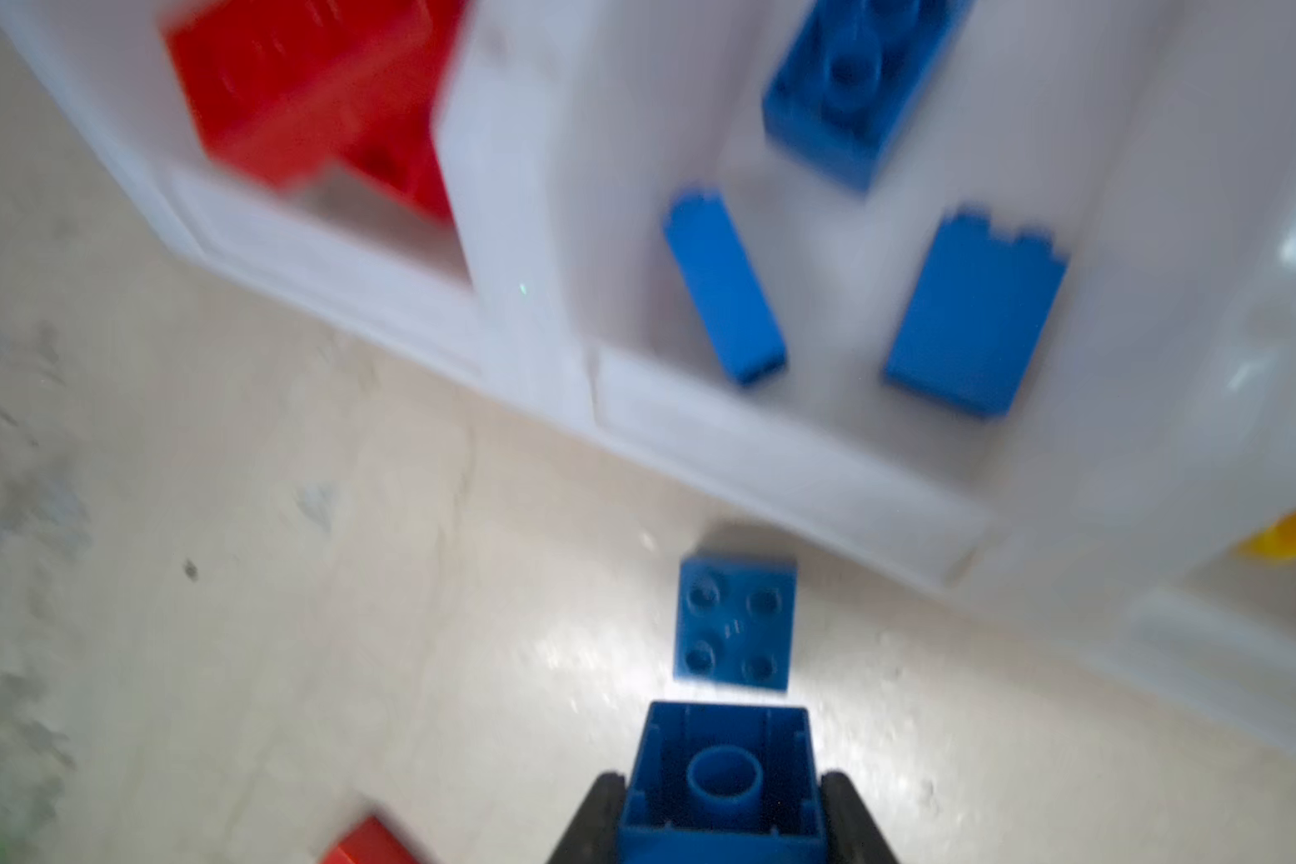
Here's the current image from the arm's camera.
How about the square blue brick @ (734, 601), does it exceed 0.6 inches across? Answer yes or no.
yes

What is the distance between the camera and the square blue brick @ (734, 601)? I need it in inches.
Somewhere near 6 inches.

